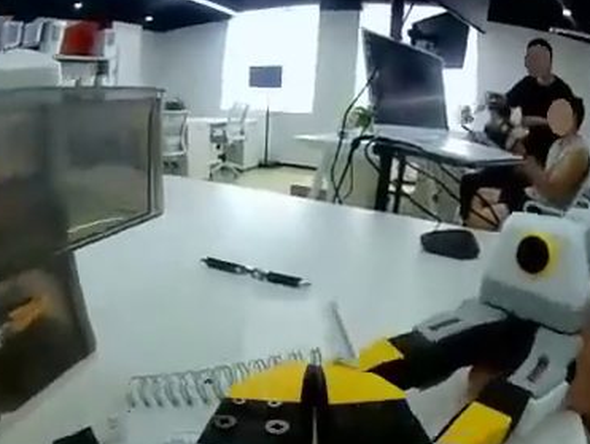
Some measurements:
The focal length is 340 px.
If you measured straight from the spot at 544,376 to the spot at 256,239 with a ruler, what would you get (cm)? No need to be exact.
Somewhere around 43 centimeters.

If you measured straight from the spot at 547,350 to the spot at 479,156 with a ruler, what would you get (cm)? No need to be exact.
Somewhere around 54 centimeters.

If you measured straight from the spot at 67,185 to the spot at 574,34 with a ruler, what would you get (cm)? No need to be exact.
Somewhere around 521 centimeters.

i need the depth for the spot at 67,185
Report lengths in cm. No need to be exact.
10 centimeters from the camera.

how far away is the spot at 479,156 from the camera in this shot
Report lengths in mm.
Roughly 584 millimeters.

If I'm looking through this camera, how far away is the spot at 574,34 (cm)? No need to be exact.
Maybe 274 centimeters.

